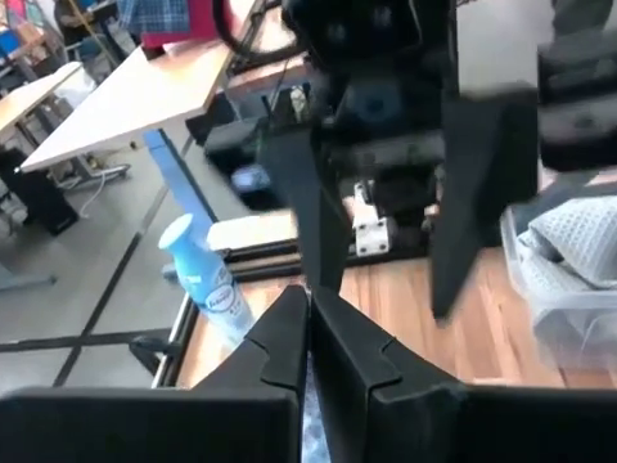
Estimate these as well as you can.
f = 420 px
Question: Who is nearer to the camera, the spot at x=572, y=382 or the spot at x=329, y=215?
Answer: spot at x=329, y=215

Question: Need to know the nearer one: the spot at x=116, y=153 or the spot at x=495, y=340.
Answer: spot at x=495, y=340

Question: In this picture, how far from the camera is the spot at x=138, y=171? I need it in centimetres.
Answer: 358.2

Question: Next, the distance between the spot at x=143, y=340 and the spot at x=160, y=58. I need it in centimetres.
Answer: 180.9

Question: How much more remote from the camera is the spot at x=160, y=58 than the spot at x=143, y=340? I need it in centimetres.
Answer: 138.8

